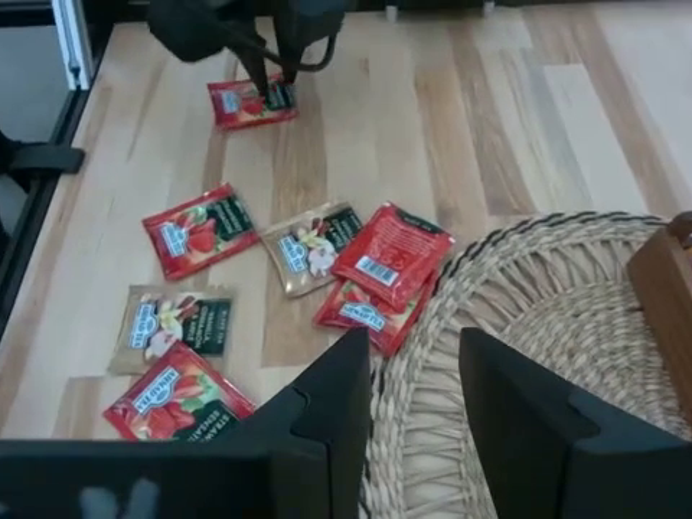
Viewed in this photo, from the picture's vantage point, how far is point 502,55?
475 millimetres

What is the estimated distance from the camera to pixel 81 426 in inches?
12.01

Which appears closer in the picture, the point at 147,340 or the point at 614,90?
the point at 147,340

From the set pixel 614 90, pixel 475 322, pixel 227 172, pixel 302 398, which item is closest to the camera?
pixel 302 398

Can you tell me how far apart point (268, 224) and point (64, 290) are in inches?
6.24

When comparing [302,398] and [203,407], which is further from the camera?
[203,407]

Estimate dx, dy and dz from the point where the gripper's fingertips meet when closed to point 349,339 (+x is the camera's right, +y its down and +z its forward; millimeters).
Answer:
(-16, -3, -10)

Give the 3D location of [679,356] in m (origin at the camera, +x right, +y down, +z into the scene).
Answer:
(0.212, 0.062, 0.283)

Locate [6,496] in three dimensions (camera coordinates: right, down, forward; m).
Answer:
(-0.027, 0.019, 0.038)

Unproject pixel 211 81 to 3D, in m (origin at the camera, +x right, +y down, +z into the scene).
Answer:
(-0.134, -0.178, 0.475)

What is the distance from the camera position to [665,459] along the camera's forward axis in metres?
0.041

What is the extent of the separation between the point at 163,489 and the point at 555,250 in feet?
1.183

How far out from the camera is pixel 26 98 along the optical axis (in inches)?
18.53

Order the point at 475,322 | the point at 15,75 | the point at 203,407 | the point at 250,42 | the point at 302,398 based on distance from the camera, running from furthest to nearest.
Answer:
the point at 15,75 > the point at 250,42 > the point at 475,322 > the point at 203,407 > the point at 302,398

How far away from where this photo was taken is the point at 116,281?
360mm

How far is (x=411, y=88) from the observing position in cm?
45.5

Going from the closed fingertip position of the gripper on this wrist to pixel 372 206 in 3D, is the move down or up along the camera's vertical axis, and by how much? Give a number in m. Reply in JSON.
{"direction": "up", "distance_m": 0.062}

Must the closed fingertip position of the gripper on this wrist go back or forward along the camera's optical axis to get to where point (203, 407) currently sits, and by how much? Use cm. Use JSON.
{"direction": "forward", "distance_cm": 19.4}

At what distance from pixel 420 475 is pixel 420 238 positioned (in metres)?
0.164

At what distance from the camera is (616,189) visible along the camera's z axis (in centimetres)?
38.0

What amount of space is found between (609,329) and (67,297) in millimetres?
392

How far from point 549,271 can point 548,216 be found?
0.051 m

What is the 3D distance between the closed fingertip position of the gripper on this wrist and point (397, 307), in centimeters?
21.8

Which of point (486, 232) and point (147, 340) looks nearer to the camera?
point (147, 340)

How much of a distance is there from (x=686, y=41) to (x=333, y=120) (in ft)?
1.275

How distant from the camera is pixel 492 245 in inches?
13.95

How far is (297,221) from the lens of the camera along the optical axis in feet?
1.229
